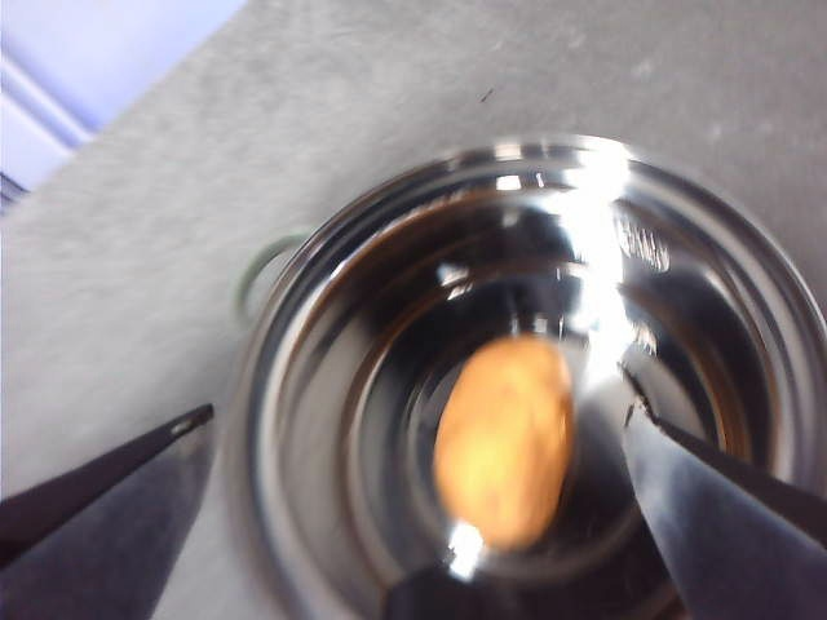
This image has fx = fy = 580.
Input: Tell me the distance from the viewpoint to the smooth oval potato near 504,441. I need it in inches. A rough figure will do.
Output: I'd say 10 in.
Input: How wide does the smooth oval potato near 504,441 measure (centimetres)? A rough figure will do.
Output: Somewhere near 6 cm.
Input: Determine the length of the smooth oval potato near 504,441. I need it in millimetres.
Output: It's 94 mm long.
